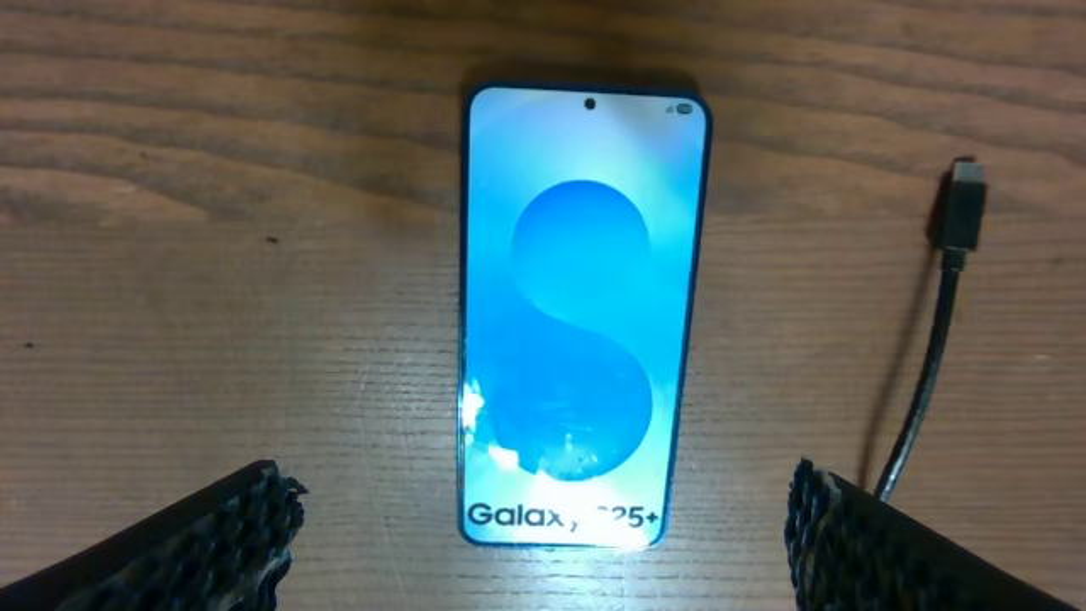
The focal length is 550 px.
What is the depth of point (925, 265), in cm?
18.9
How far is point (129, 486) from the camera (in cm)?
19.3
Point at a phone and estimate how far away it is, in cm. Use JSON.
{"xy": [586, 158], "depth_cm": 16.6}
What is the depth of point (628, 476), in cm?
19.2
